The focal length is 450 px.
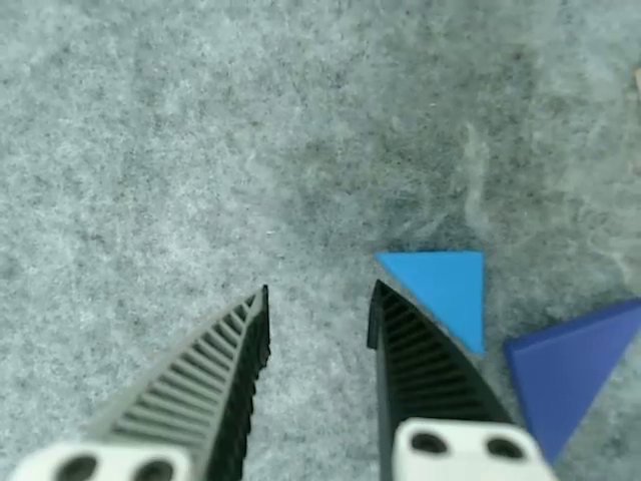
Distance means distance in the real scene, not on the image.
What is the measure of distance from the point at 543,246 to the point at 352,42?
3.47 inches

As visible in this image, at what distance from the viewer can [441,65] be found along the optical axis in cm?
13.9

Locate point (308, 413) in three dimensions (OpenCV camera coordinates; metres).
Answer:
(-0.001, 0.061, 0.156)

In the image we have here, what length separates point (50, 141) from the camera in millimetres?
139

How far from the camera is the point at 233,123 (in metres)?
0.140

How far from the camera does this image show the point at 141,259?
5.73 inches

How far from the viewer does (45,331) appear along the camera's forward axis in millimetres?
148

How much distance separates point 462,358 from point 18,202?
0.135 m

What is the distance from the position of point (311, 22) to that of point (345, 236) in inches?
2.57

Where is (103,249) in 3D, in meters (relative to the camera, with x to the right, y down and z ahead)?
(-0.065, 0.004, 0.145)

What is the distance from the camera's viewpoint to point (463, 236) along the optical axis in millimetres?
147

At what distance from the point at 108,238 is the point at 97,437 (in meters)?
0.079

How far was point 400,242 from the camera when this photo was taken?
147 millimetres

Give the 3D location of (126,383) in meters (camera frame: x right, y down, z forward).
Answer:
(-0.061, 0.049, 0.152)

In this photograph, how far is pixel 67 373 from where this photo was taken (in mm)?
151

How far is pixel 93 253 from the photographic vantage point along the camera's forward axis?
0.145 meters

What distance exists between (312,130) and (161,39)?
52 mm

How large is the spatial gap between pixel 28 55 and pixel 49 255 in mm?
60
